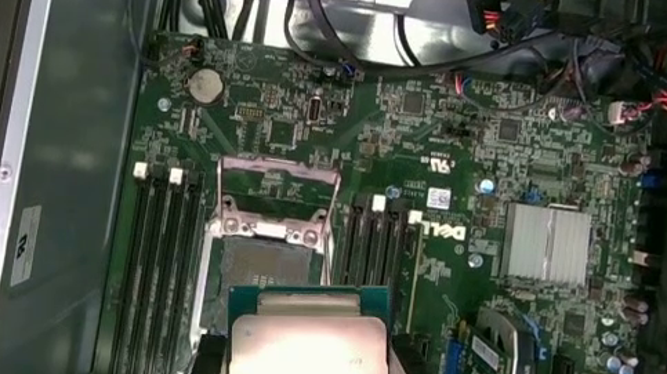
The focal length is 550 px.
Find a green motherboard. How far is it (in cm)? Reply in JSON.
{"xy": [474, 207], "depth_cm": 31.9}
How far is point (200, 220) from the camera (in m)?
0.321
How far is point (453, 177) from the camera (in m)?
0.321
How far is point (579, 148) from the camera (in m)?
0.321
